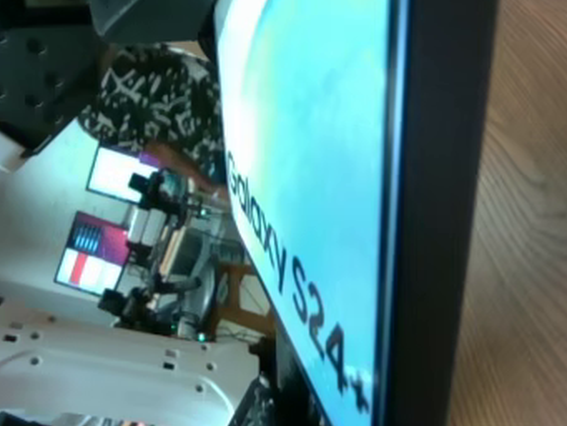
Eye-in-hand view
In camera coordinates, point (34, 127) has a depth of 0.234 m.
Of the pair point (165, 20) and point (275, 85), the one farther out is point (165, 20).
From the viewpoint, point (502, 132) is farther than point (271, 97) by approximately 0.434 m.
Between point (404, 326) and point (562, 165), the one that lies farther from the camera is point (562, 165).
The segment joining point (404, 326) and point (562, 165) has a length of 0.428 m.
